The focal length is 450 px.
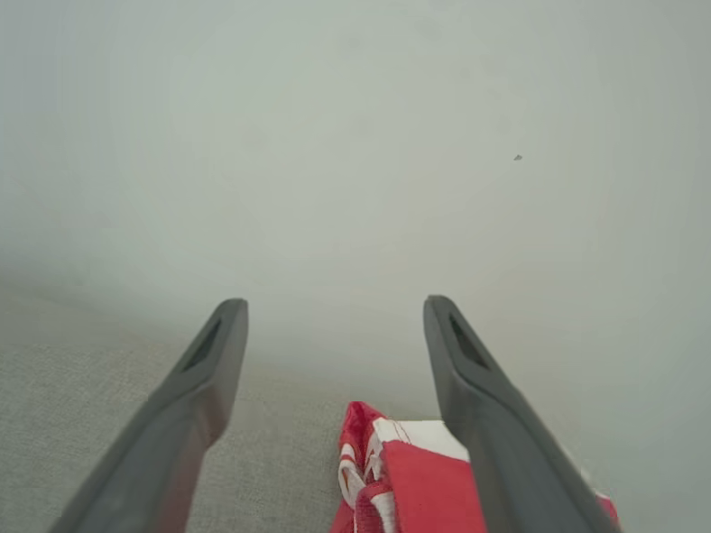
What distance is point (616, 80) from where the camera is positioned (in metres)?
0.372

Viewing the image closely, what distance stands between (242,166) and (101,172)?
0.148m

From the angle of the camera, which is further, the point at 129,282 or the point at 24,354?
the point at 129,282

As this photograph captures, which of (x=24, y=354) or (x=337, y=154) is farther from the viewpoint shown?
(x=337, y=154)

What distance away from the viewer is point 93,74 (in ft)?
1.361

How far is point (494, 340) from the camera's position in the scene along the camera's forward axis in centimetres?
47.7

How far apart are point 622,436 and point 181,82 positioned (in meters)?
0.606

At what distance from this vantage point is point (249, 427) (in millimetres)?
293

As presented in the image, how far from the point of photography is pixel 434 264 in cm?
45.3

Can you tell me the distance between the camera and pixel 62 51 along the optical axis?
0.410 m

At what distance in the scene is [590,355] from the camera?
47.3cm

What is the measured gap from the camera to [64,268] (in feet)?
1.619

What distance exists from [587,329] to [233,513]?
1.291 ft

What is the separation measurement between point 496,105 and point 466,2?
0.271 ft

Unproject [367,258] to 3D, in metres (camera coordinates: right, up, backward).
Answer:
(0.012, 0.008, -0.457)

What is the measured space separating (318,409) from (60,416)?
0.556 ft

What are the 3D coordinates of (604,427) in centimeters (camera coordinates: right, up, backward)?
(29.2, -18.9, -50.4)

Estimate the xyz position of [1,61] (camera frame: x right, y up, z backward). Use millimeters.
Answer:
(-336, 194, -417)

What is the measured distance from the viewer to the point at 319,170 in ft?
1.407

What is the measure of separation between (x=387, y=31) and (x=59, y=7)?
0.955ft
